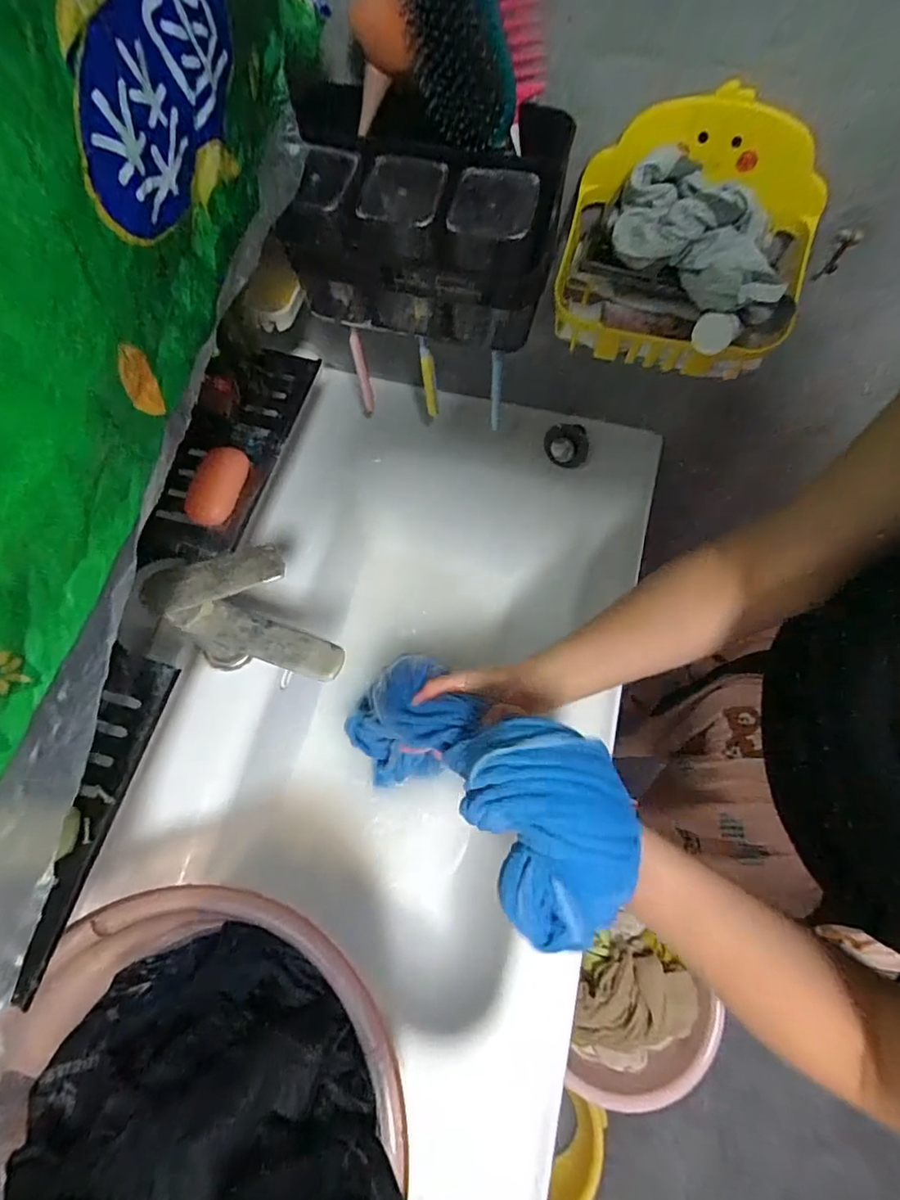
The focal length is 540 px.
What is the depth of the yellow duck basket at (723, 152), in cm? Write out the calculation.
Endpoints: (730, 79), (730, 379)
True size ~ 24.0 cm
Size in the image = 379 - 79 = 300 px
Distance from the camera = focal length * true size / size in the image = 540 * 24.0 / 300 = 43.2 cm
